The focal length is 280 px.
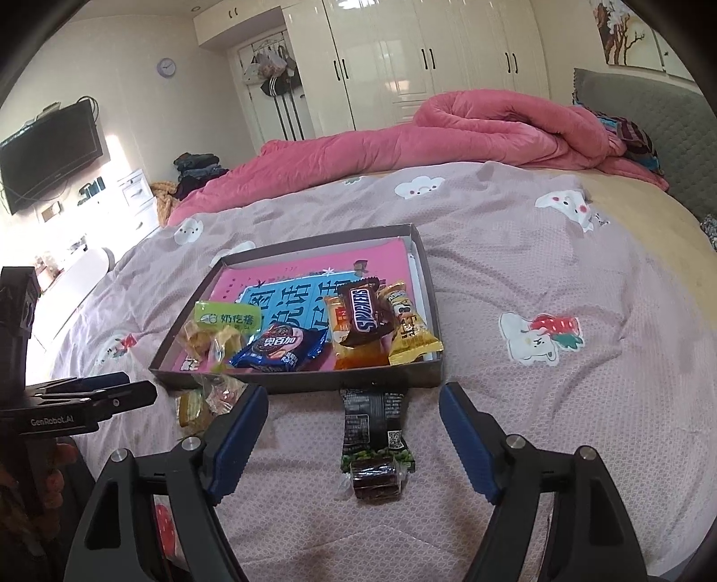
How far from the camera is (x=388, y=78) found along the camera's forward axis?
178.8cm

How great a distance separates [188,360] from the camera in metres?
0.282

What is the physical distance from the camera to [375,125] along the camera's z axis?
7.039 ft

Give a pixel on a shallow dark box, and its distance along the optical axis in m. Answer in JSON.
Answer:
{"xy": [287, 384], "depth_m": 0.215}

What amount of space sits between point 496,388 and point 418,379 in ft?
0.198

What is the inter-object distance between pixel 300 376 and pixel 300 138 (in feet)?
11.413

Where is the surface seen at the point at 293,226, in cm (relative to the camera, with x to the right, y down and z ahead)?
(-11.3, -16.0, 48.1)

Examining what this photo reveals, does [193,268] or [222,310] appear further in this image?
[193,268]

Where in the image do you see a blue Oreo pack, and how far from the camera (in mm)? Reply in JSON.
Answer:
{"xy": [280, 347], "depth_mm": 232}

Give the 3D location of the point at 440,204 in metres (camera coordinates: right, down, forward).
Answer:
(0.134, -0.171, 0.396)

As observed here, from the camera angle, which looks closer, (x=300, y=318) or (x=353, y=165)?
(x=300, y=318)

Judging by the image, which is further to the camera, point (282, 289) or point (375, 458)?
point (282, 289)

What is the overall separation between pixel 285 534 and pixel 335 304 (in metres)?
0.205

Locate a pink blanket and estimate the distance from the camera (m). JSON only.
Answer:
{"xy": [448, 134], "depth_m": 0.628}

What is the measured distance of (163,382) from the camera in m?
0.248

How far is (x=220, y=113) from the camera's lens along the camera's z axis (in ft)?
7.056

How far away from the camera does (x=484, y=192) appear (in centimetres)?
42.5

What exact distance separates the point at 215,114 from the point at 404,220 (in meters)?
3.049

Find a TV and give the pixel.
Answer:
(49, 152)

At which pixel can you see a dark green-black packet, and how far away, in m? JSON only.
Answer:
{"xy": [374, 441], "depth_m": 0.167}

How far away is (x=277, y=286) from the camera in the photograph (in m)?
0.354

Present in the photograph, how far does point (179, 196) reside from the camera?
1.517m

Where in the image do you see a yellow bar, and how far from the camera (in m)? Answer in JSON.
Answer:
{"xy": [408, 329], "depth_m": 0.203}
